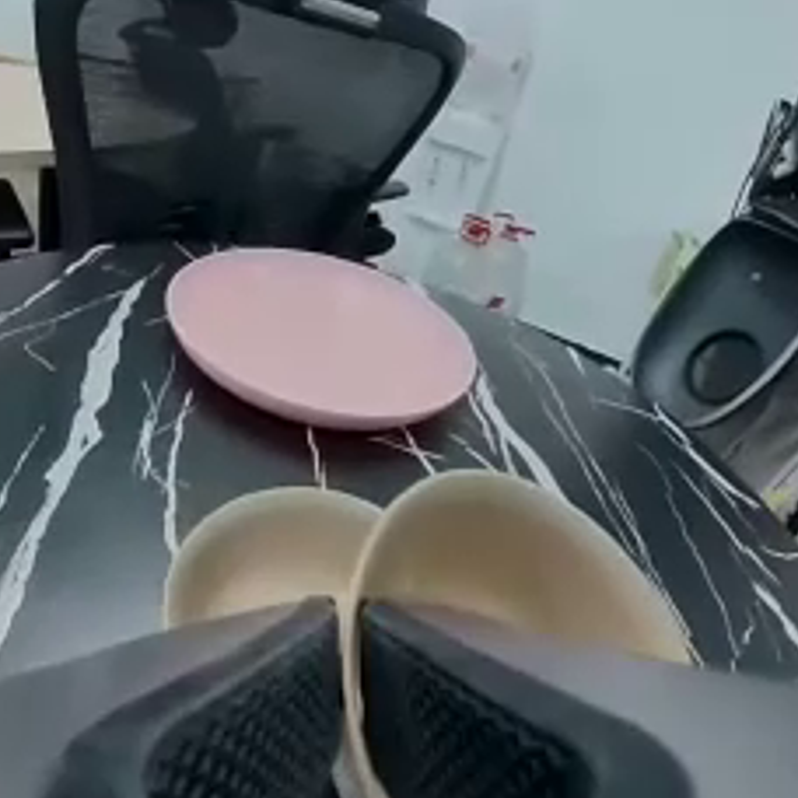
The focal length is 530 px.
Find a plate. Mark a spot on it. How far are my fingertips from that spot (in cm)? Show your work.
Where the fingertips would meet: pixel (374, 595), depth ≈ 11.0 cm
Plate: pixel (316, 337), depth ≈ 43.5 cm
Ahead = object depth - fingertip depth = 43.5 - 11.0 = 32.5 cm
Right of the fingertips ≈ -2.6 cm
Down from the fingertips ≈ -6.6 cm
Total distance = √(ahead² + right² + down²) = √(32.5² + (-2.6)² + (-6.6)²) = 33.3 cm
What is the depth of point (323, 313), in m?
0.467
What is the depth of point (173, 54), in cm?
44.7
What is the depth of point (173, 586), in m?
0.177
